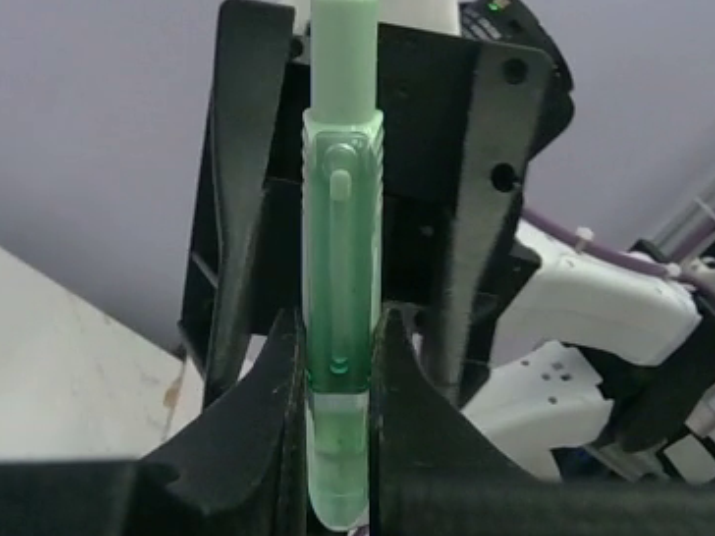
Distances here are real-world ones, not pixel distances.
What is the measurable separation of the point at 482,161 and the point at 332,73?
0.087 m

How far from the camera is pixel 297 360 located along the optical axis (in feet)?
0.387

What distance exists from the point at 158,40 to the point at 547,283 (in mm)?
423

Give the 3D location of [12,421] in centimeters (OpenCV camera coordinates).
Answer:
(-23.6, 10.5, 53.5)

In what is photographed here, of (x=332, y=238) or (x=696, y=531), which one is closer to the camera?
(x=696, y=531)

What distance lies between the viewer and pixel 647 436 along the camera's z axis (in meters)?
0.522

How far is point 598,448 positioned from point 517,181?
0.379m

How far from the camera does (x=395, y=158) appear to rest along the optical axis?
0.751 feet

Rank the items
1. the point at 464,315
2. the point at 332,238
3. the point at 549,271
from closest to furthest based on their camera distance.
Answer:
the point at 332,238
the point at 464,315
the point at 549,271

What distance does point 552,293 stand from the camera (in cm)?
40.2

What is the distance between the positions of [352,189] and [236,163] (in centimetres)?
7.4

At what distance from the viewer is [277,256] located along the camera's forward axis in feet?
0.748

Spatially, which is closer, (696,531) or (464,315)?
(696,531)

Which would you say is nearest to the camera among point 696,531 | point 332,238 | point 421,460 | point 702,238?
point 696,531

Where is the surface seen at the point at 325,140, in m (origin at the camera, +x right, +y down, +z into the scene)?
(-0.006, -0.023, 0.135)

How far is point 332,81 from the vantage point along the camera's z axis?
133mm

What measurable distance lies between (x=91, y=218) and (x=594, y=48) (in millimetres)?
480

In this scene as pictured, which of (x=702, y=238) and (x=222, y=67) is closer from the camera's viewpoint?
(x=222, y=67)

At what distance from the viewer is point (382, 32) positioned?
8.81 inches

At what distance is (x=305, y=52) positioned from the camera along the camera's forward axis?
0.221 meters

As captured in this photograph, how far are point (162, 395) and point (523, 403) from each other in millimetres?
321

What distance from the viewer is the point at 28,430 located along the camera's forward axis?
0.537m

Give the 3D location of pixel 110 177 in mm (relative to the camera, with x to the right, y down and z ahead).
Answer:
(-223, -83, 699)
